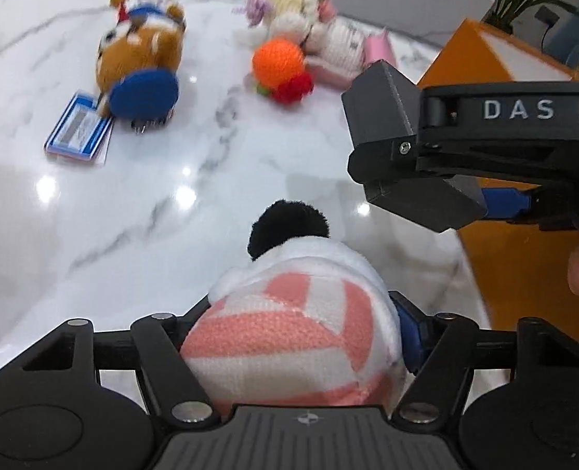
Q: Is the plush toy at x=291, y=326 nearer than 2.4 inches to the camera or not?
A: no
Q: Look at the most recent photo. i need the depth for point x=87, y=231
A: 8.3 inches
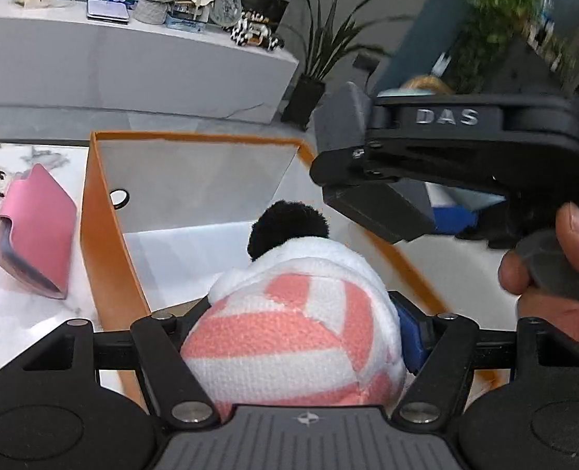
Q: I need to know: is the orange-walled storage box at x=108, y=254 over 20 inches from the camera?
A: no
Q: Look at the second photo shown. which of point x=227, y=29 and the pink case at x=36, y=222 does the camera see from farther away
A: point x=227, y=29
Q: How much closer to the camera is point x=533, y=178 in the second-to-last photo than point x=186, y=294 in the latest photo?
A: 8.7 inches
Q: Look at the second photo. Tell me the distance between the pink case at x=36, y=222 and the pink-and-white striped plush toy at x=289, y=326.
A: 10.4 inches
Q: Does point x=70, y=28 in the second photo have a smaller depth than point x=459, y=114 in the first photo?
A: no
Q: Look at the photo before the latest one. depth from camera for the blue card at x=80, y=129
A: 9.2 inches
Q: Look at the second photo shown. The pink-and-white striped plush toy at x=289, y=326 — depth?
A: 3.4 inches
